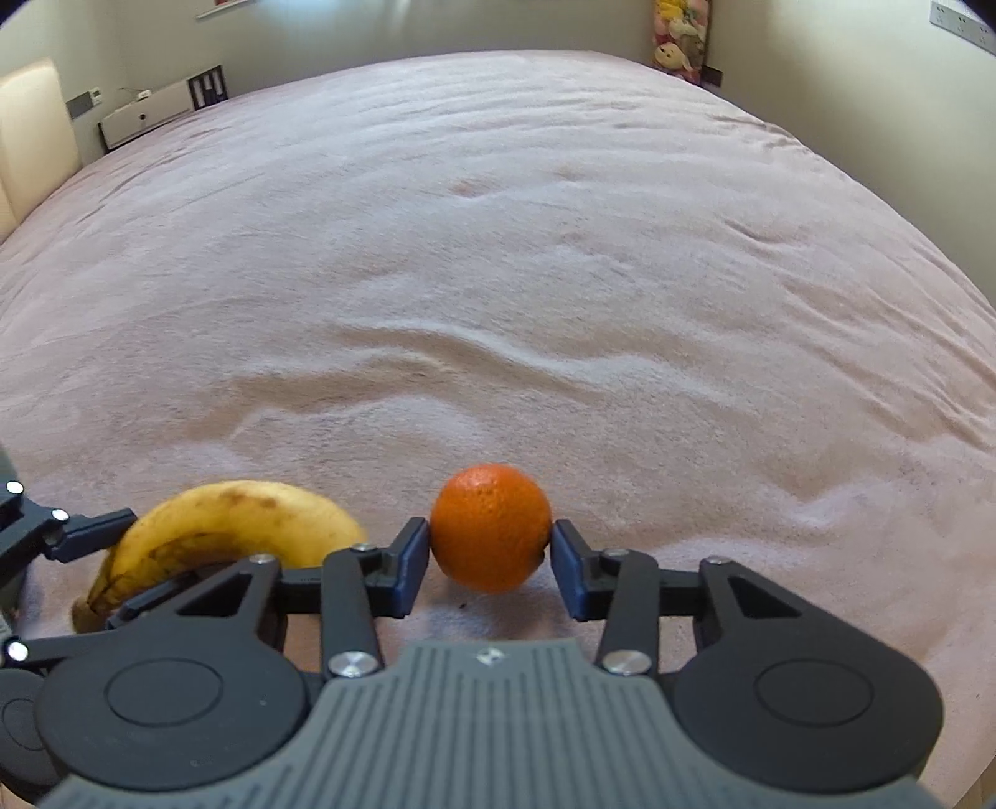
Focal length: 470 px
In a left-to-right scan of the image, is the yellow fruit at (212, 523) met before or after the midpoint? before
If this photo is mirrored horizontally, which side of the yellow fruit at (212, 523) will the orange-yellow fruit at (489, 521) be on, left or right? left
